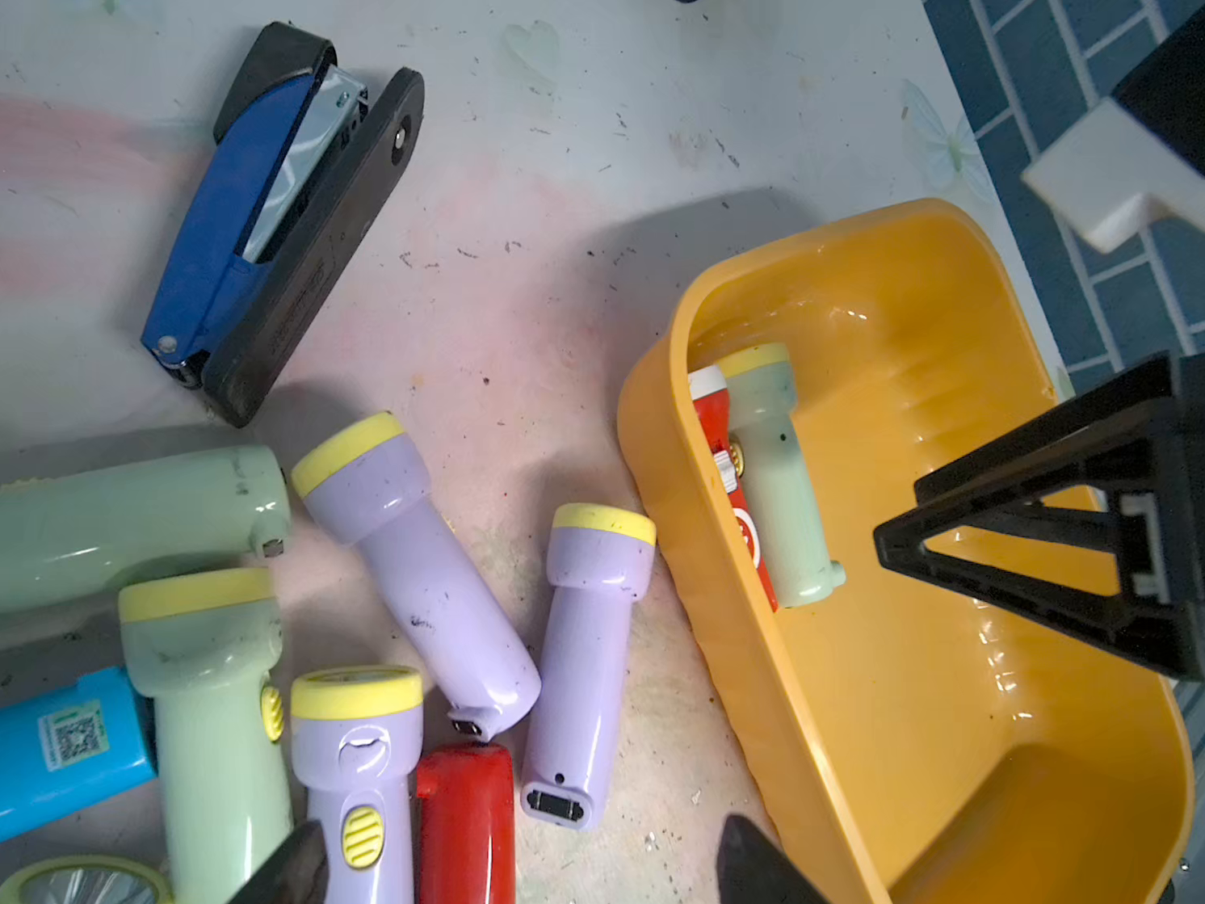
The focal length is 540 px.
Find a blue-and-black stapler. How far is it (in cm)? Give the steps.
Pixel: (310, 157)
Endpoints: (188, 387), (346, 72)
Apparent span = sqrt((346 - 188)^2 + (387 - 72)^2) = 352 px
True span ≈ 13.8 cm
Depth = focal length * true span / apparent span = 540 * 13.8 / 352 = 21.2 cm
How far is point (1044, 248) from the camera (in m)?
0.488
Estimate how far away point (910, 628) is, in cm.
33.6
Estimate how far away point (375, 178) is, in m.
0.226
